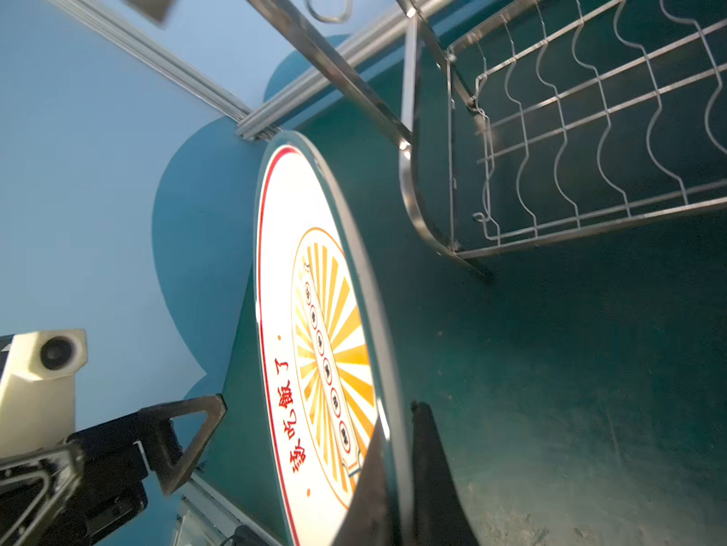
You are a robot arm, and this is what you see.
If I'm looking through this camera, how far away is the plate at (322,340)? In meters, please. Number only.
0.167
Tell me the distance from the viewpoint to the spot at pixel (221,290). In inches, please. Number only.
28.4
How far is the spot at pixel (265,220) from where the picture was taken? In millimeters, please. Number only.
199
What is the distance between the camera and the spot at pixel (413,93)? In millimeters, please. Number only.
261
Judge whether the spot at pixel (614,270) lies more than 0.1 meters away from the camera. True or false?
True.
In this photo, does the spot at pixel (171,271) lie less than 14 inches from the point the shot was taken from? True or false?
False.
